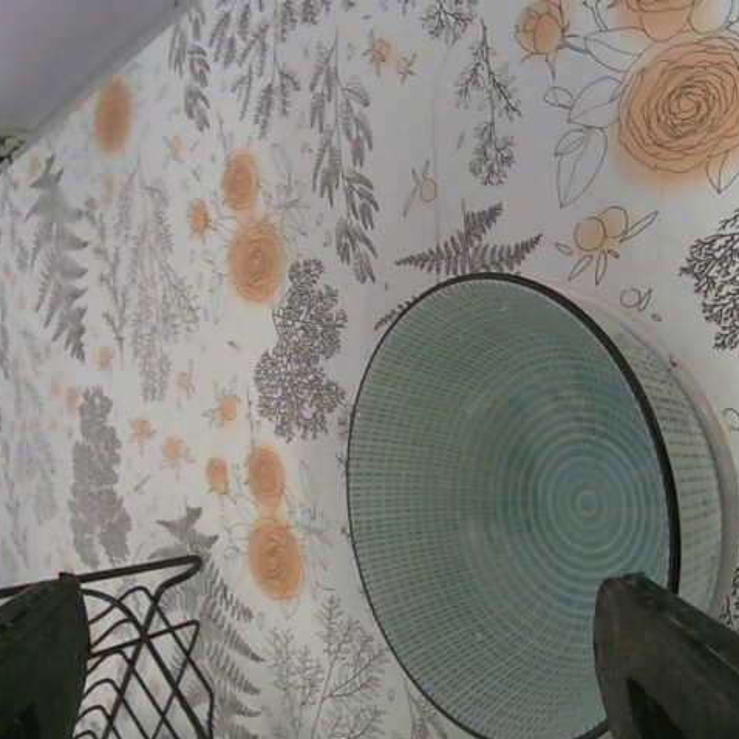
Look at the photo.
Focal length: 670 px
Question: Compute the left/right, up/down and forward/back components of the move to the dish rack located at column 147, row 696, in the hand frame. Roughly is fine.
Answer: 5 inches to the left / 11 inches down / 9 inches forward

Question: What distance along the pointing axis separates the jaws from the pale mint bowl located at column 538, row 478? Roughly is fine.
Answer: Roughly 4 inches

Question: Is the gripper more to the left than the pale mint bowl is?
Answer: Yes

